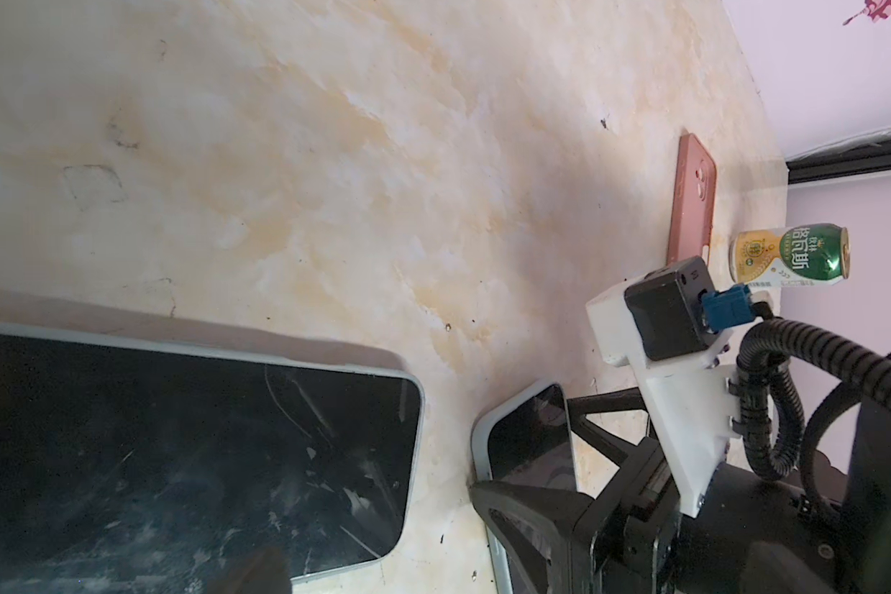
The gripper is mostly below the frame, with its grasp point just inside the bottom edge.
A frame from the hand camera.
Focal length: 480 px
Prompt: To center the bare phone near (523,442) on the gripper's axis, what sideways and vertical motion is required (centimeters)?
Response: 0.7cm right; 9.9cm down.

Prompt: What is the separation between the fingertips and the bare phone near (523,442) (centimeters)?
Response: 17.6cm.

